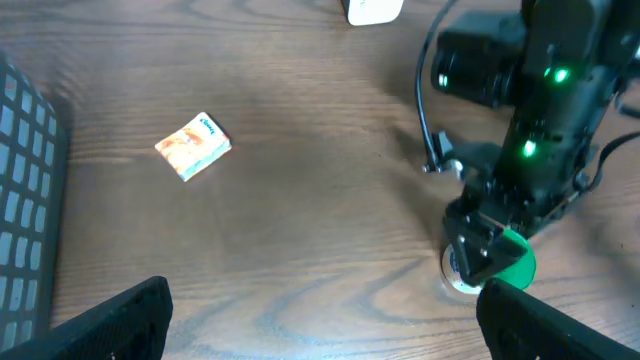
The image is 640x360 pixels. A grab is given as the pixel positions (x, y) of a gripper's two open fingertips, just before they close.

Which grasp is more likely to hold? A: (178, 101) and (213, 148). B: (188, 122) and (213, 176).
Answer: B

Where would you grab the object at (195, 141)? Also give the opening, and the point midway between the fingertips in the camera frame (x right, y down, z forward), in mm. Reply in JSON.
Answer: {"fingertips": [[171, 176], [221, 126]], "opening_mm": 89, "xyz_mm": [-160, -38, 414]}

